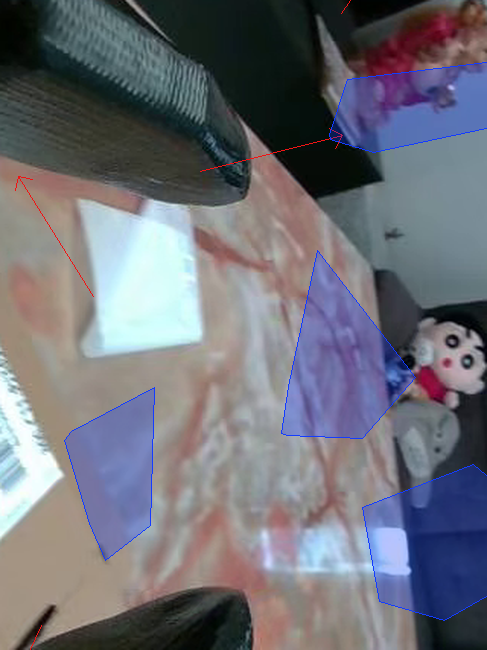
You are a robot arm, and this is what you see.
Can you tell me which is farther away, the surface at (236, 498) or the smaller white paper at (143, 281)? surface at (236, 498)
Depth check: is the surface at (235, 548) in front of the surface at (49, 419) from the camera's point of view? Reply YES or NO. NO
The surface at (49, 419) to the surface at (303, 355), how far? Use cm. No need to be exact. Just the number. 36
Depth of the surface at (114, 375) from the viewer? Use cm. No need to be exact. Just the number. 34
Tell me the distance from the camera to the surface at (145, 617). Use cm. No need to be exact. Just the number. 9
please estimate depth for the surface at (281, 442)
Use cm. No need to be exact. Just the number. 52
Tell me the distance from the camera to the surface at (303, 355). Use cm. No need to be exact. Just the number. 61
